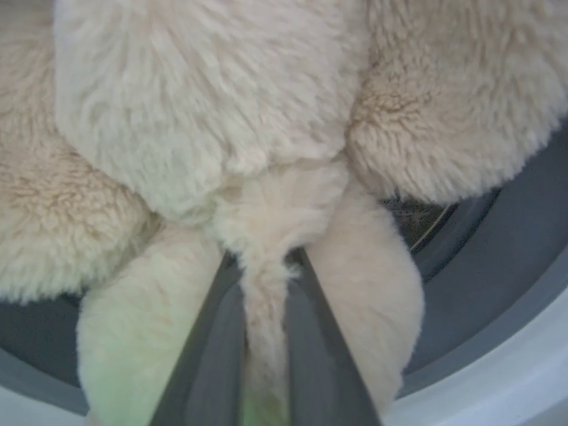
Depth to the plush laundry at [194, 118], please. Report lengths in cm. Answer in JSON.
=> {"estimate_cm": 7.7}
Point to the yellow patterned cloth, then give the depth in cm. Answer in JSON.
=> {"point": null, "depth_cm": null}
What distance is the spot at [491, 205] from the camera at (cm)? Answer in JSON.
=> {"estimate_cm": 18.3}
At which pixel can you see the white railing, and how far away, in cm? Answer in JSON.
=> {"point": null, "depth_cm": null}
